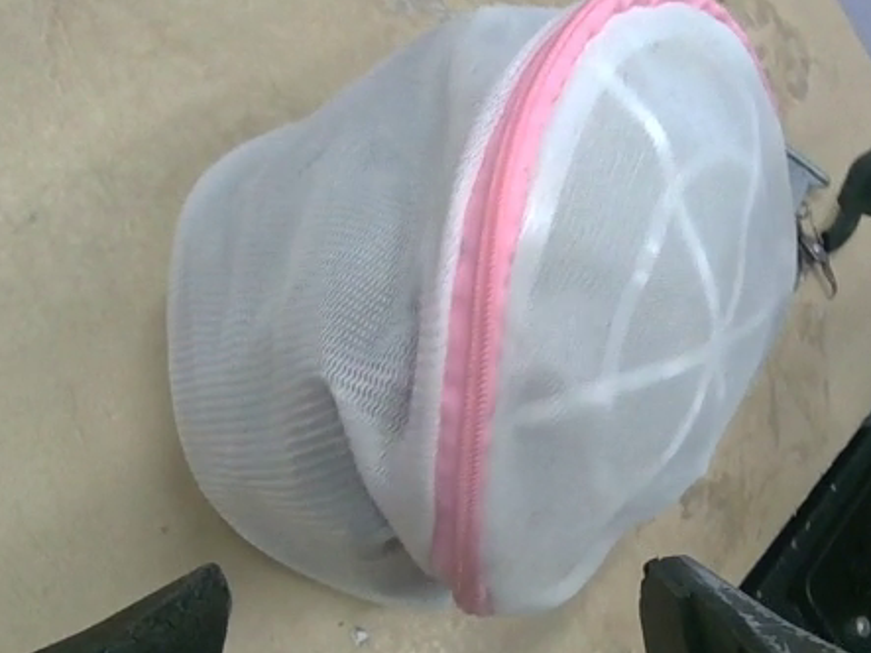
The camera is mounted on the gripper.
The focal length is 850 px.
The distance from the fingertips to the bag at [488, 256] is 2.2 in.
